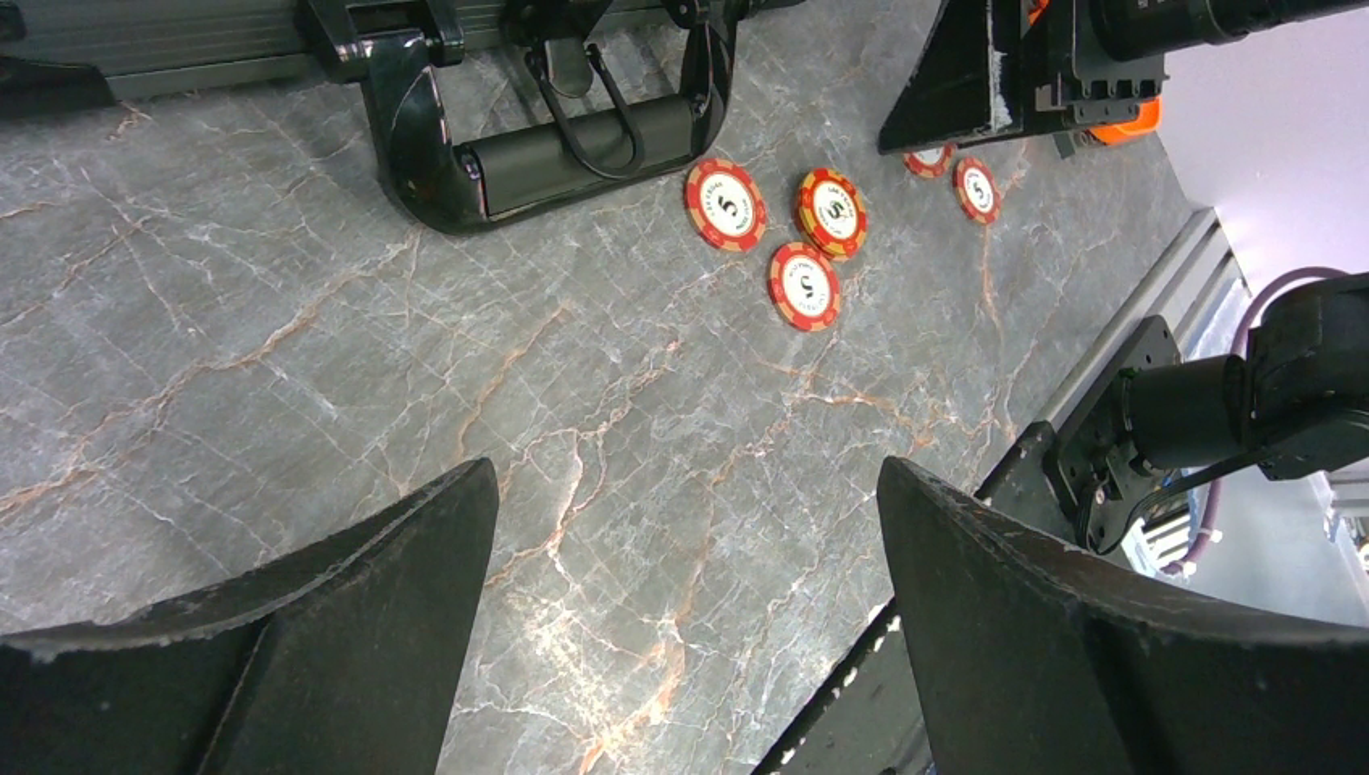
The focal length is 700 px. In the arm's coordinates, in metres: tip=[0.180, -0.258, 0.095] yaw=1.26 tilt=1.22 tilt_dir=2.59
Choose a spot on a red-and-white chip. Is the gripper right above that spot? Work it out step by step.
Red-and-white chip: at (806, 289)
Going straight down, the gripper lands at: (537, 512)
Gap right in the image ≈ 0.114 m
Gap up in the image ≈ 0.100 m
Image right, in the arm's axes = (cos(yaw), sin(yaw)) = (cos(1.26), sin(1.26)) = (0.306, 0.952)
Image up, in the arm's axes = (-sin(yaw), cos(yaw)) = (-0.952, 0.306)
Move = gap right · image right + gap up · image up = 0.114 · (0.306, 0.952) + 0.100 · (-0.952, 0.306) = (-0.060, 0.139) m
Target = tip + move = (0.180, -0.258) + (-0.060, 0.139) = (0.120, -0.119) m
Distance to move = √((-0.060)² + 0.139²) = 0.151 m
Lined up (within 0.02 m)? 0.151 ≥ 0.02, so no
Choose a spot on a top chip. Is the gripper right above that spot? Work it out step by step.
Top chip: at (725, 202)
Going straight down, the gripper lands at: (537, 512)
Gap right in the image ≈ 0.071 m
Gap up in the image ≈ 0.127 m
Image right, in the arm's axes = (cos(yaw), sin(yaw)) = (cos(1.26), sin(1.26)) = (0.306, 0.952)
Image up, in the arm's axes = (-sin(yaw), cos(yaw)) = (-0.952, 0.306)
Move = gap right · image right + gap up · image up = 0.071 · (0.306, 0.952) + 0.127 · (-0.952, 0.306) = (-0.099, 0.106) m
Target = tip + move = (0.180, -0.258) + (-0.099, 0.106) = (0.081, -0.152) m
Distance to move = √((-0.099)² + 0.106²) = 0.145 m
Lined up (within 0.02 m)? 0.145 ≥ 0.02, so no
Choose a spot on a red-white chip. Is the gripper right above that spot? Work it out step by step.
Red-white chip: at (924, 168)
Going straight down, the gripper lands at: (537, 512)
Gap right in the image ≈ 0.200 m
Gap up in the image ≈ 0.188 m
Image right, in the arm's axes = (cos(yaw), sin(yaw)) = (cos(1.26), sin(1.26)) = (0.306, 0.952)
Image up, in the arm's axes = (-sin(yaw), cos(yaw)) = (-0.952, 0.306)
Move = gap right · image right + gap up · image up = 0.200 · (0.306, 0.952) + 0.188 · (-0.952, 0.306) = (-0.118, 0.248) m
Target = tip + move = (0.180, -0.258) + (-0.118, 0.248) = (0.062, -0.010) m
Distance to move = √((-0.118)² + 0.248²) = 0.275 m
Lined up (within 0.02 m)? 0.275 ≥ 0.02, so no
